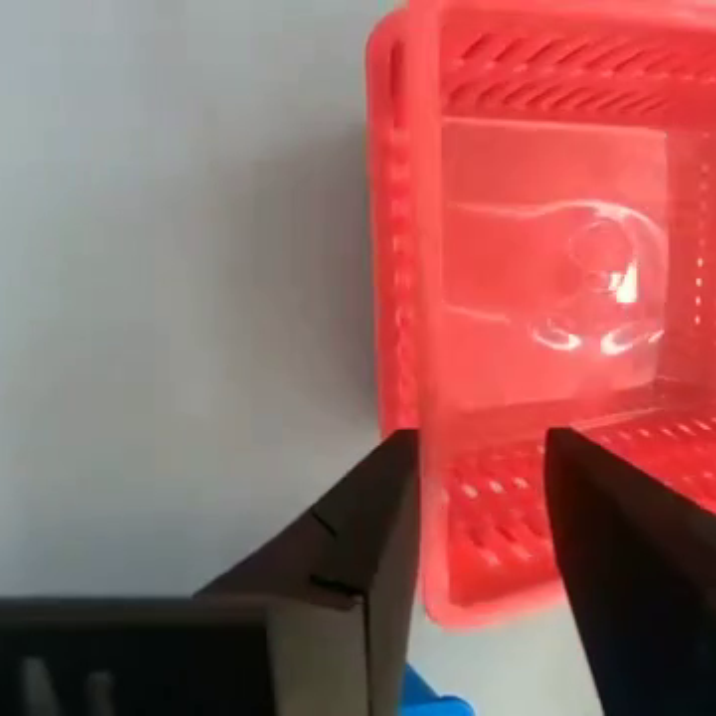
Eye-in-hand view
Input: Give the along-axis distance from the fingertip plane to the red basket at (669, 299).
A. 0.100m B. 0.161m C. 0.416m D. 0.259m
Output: A
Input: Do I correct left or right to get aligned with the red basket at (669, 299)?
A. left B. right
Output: B
